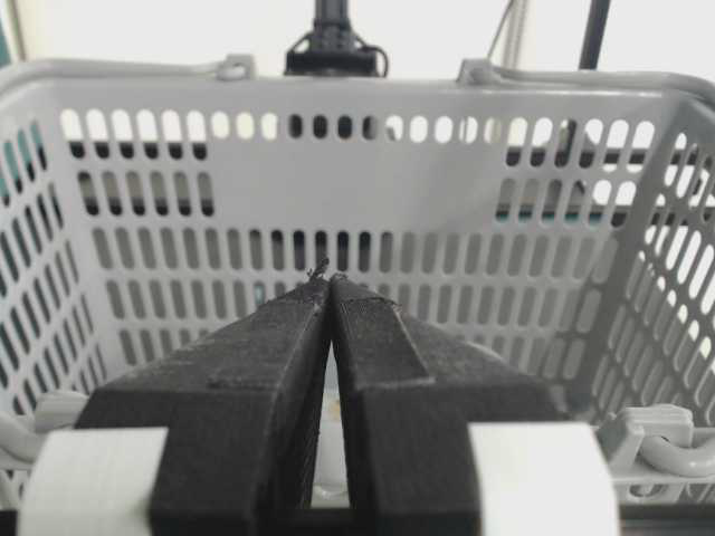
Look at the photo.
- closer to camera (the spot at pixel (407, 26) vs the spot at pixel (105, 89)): spot at pixel (105, 89)
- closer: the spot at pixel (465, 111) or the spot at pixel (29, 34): spot at pixel (465, 111)
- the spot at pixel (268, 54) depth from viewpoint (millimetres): 1009
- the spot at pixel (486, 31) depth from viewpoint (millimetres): 989
